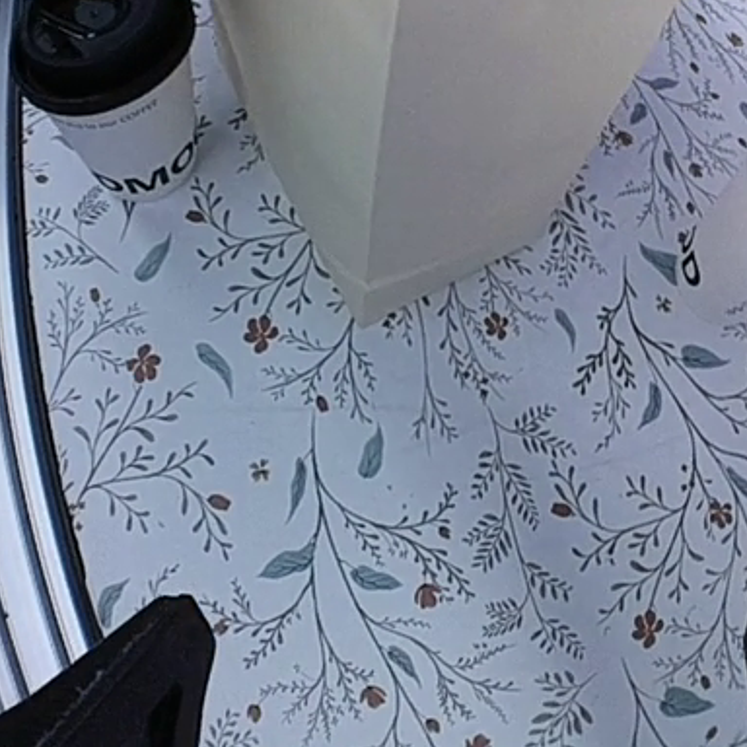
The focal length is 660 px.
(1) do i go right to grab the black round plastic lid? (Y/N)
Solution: N.
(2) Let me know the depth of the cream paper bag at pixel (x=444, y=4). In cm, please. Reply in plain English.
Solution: 14.4 centimeters.
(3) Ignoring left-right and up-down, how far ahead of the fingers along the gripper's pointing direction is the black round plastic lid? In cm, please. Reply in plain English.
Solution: Around 20.1 centimeters to go.
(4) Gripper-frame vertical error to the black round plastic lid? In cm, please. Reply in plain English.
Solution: You need 8.9 centimeters up.
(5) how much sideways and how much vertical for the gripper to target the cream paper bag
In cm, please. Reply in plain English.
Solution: Just 0.6 centimeters to the left and 8.7 centimeters up.
